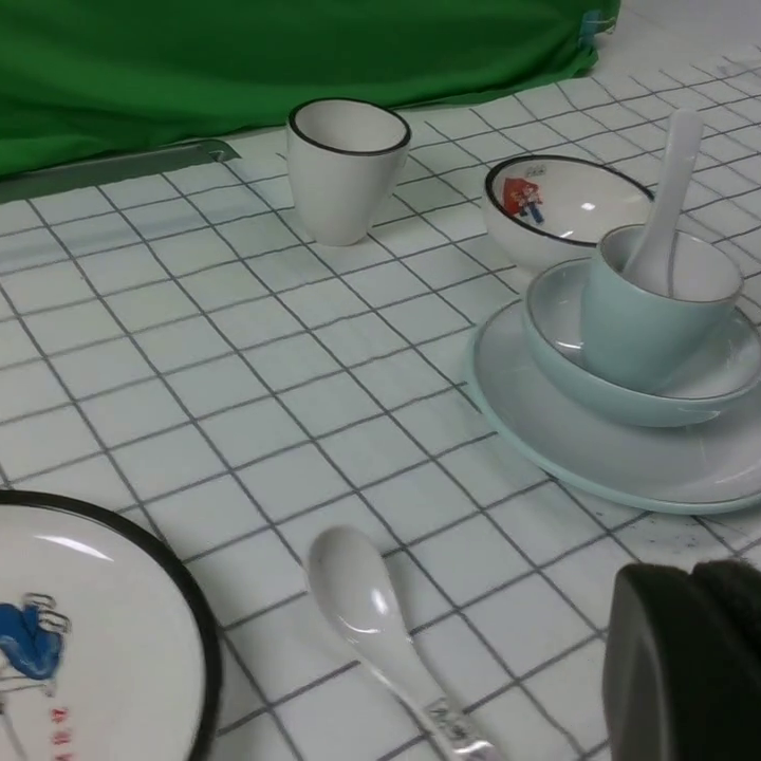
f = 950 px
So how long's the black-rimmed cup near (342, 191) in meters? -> about 0.098 m
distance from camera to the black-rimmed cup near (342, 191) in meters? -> about 0.590 m
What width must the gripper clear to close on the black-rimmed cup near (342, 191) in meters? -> about 0.068 m
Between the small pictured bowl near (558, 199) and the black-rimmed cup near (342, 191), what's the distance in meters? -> about 0.161 m
